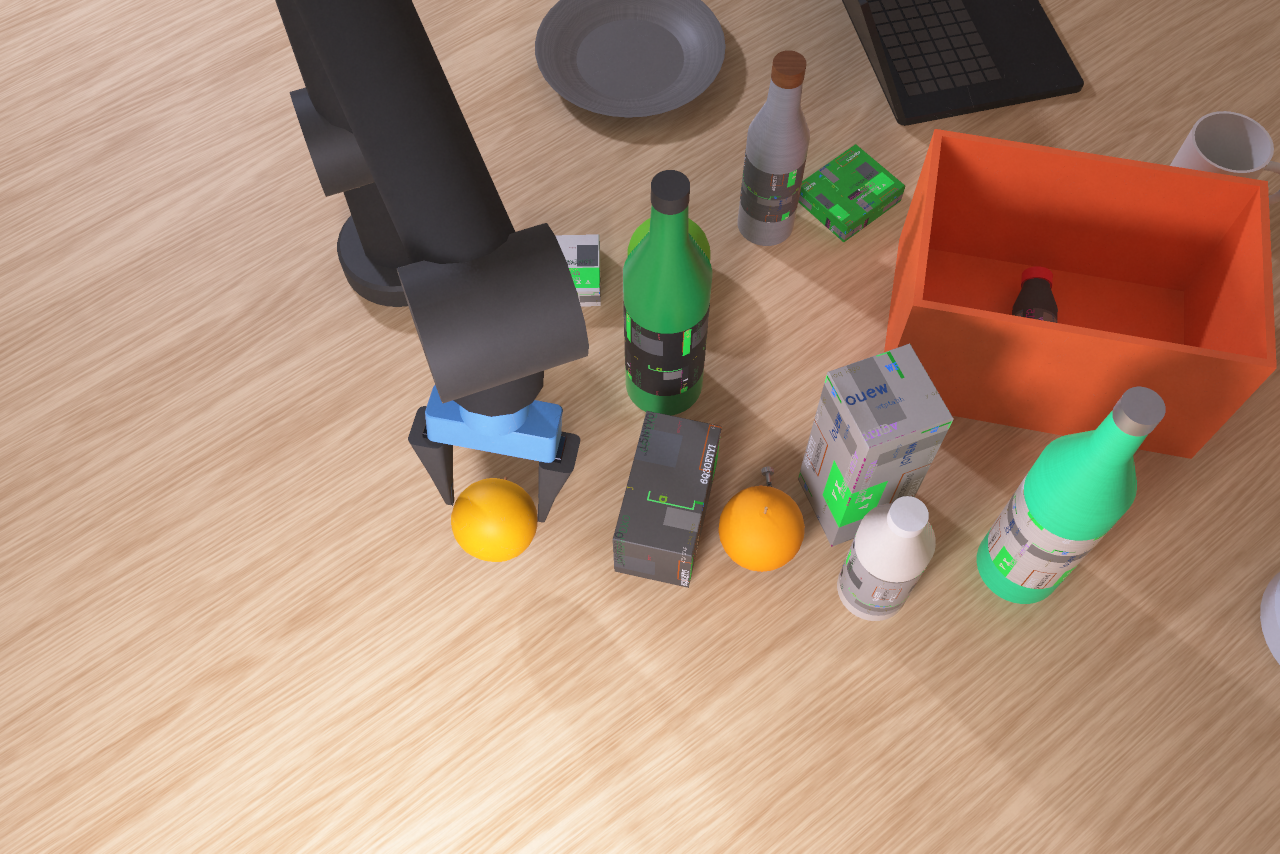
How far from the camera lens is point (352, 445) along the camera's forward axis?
3.701ft

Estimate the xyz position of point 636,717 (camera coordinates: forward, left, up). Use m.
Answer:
(1.006, 0.003, -0.249)

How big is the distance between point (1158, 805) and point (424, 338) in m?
0.714

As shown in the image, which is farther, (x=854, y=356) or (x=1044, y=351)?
(x=854, y=356)

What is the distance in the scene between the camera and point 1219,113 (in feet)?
3.950

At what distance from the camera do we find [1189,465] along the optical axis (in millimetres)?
1117

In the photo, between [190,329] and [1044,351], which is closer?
[1044,351]

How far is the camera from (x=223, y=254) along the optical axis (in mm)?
1233

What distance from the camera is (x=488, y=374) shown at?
76.2cm

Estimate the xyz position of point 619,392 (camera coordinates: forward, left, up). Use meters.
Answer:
(1.155, 0.020, 0.034)

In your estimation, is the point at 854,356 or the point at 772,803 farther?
the point at 854,356

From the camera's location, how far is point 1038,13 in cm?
137.7

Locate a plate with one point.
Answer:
(630,53)

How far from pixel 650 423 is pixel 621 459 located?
0.083m

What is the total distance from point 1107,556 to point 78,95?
1.204 m

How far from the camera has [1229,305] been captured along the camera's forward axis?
42.38 inches

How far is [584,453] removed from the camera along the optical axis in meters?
1.124

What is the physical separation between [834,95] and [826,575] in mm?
579
